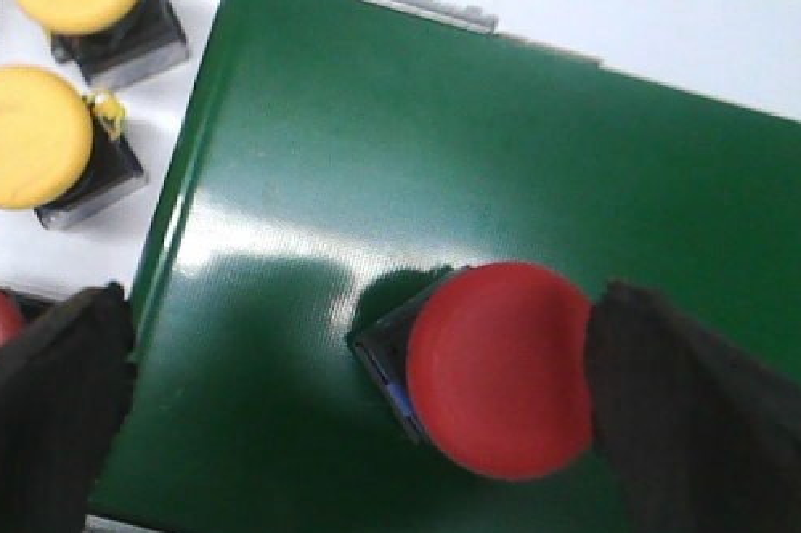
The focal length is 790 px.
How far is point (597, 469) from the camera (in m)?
0.213
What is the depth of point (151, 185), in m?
0.284
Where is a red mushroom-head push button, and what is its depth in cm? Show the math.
Location: (501, 370)
Edges: (441, 279), (562, 466)
Size in pixels = √((562 − 441)² + (466 − 279)²) = 223 px
Real size ≈ 4.0 cm
Depth = focal length × real size / size in pixels = 790 × 4.0 / 223 = 14.2 cm
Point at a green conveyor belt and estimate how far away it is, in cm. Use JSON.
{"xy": [334, 177], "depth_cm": 21.9}
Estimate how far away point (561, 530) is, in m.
0.210
